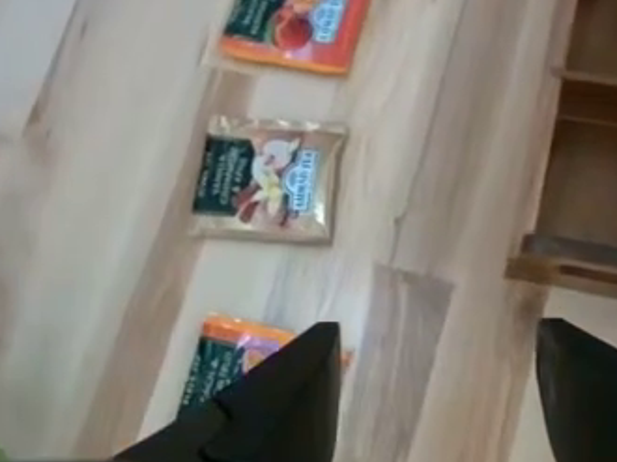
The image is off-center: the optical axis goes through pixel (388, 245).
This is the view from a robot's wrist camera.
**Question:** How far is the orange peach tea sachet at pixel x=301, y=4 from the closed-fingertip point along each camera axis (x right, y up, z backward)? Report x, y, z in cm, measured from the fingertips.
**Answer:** -5.7, 15.3, -22.6

